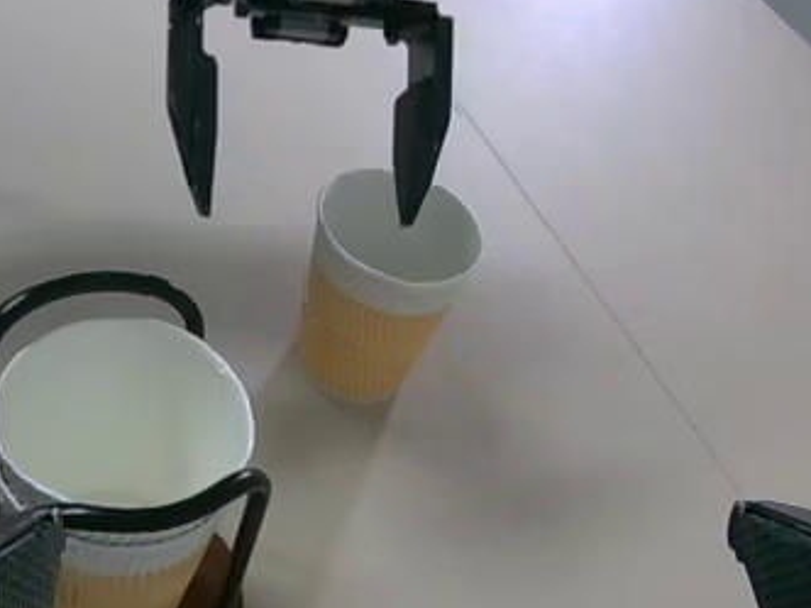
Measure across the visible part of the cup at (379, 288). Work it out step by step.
Real size ≈ 6.1 cm
Edge pixels: (309, 277), (454, 300)
Size in pixels = sqrt((454 - 309)^2 + (300 - 277)^2) = 147 px
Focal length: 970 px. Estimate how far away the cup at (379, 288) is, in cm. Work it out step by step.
Depth = focal length * real size / size in pixels = 970 * 6.1 / 147 = 40.3 cm
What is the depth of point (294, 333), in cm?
45.2
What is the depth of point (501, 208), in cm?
55.3
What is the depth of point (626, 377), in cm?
49.0
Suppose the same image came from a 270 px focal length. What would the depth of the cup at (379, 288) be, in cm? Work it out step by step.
Depth = focal length * real size / size in pixels = 270 * 6.1 / 147 = 11.2 cm
